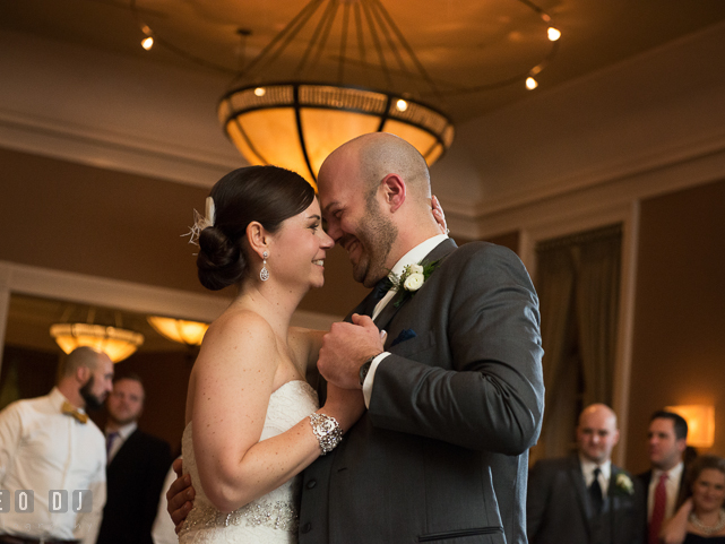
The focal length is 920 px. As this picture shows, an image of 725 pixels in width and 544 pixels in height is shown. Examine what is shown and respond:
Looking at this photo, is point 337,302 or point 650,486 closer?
point 650,486

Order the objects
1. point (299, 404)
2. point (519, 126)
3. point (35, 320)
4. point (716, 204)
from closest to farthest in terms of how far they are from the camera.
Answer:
point (299, 404) < point (716, 204) < point (519, 126) < point (35, 320)

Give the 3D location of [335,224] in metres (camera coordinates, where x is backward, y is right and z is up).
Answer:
(-2.37, -0.07, 0.12)

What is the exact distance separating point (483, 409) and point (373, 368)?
0.27 meters

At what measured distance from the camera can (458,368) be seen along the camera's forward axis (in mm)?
1919

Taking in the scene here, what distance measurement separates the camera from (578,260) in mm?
8032

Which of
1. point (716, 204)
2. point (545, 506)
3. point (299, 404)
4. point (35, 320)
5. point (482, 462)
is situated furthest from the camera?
point (35, 320)

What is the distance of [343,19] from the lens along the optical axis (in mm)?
6383

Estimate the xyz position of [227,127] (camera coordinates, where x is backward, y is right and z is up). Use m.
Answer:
(-5.18, -0.76, 0.82)

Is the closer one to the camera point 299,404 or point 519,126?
point 299,404

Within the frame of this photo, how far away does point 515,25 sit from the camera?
254 inches

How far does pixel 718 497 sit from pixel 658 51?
3269 mm

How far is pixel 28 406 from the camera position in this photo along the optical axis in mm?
5210

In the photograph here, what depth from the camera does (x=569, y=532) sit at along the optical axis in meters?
5.27

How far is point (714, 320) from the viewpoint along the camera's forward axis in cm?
662

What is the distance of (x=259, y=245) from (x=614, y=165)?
568cm

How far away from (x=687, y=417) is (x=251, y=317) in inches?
203

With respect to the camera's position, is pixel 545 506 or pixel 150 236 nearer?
pixel 545 506

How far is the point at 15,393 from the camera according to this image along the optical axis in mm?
14708

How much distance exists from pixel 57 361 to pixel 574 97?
1103cm

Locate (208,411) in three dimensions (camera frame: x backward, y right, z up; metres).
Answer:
(-2.08, -0.35, -0.32)

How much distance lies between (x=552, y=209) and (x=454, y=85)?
4.95 ft

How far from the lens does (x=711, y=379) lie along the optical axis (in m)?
6.55
